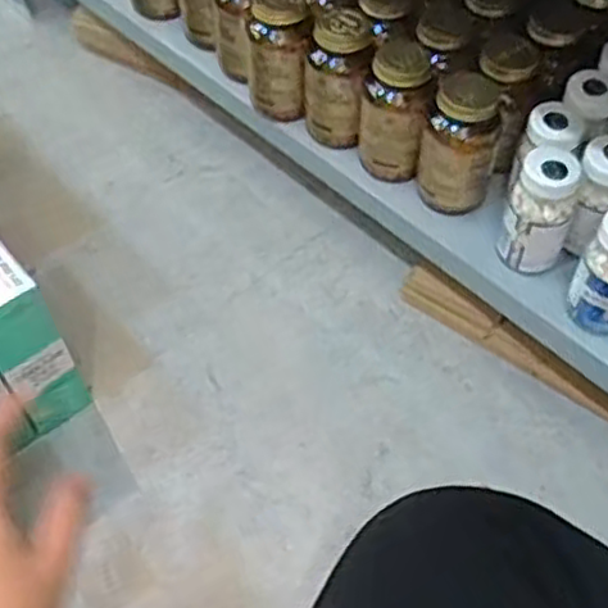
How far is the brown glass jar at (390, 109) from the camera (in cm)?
68.8
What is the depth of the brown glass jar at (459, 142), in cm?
67.0
